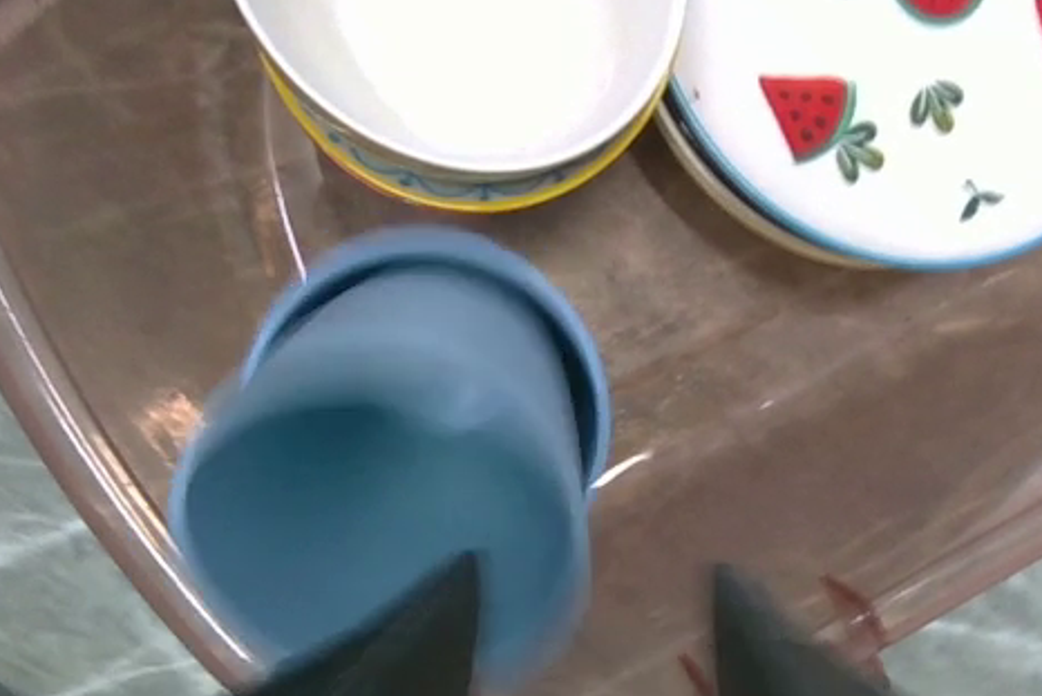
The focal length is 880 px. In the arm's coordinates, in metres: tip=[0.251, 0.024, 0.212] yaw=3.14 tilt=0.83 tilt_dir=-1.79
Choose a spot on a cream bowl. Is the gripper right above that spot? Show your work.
Cream bowl: at (455, 19)
Going straight down, the gripper lands at: (502, 479)
Offset right in the picture ≈ -0.020 m
Offset up in the picture ≈ 0.144 m
Picture right, in the arm's axes = (cos(yaw), sin(yaw)) = (cos(3.14), sin(3.14)) = (-1.000, 0.002)
Picture up, in the arm's axes = (-sin(yaw), cos(yaw)) = (-0.002, -1.000)
Move = offset right × picture right + offset up × picture up = -0.020 × (-1.000, 0.002) + 0.144 × (-0.002, -1.000) = (0.020, -0.144) m
Goal = tip + move = (0.251, 0.024) + (0.020, -0.144) = (0.271, -0.120) m
Length of the move = √(0.020² + (-0.144)²) = 0.145 m
Lined up (within 0.02 m)? 0.145 ≥ 0.02, so no
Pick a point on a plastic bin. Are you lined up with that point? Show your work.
Plastic bin: at (924, 410)
Going straight down, the gripper lands at: (502, 479)
Offset right in the picture ≈ 0.180 m
Offset up in the picture ≈ 0.028 m
Picture right, in the arm's axes = (cos(yaw), sin(yaw)) = (cos(3.14), sin(3.14)) = (-1.000, 0.002)
Picture up, in the arm's axes = (-sin(yaw), cos(yaw)) = (-0.002, -1.000)
Move = offset right × picture right + offset up × picture up = 0.180 × (-1.000, 0.002) + 0.028 × (-0.002, -1.000) = (-0.180, -0.028) m
Goal = tip + move = (0.251, 0.024) + (-0.180, -0.028) = (0.071, -0.004) m
Length of the move = √((-0.180)² + (-0.028)²) = 0.182 m
Lined up (within 0.02 m)? 0.182 ≥ 0.02, so no
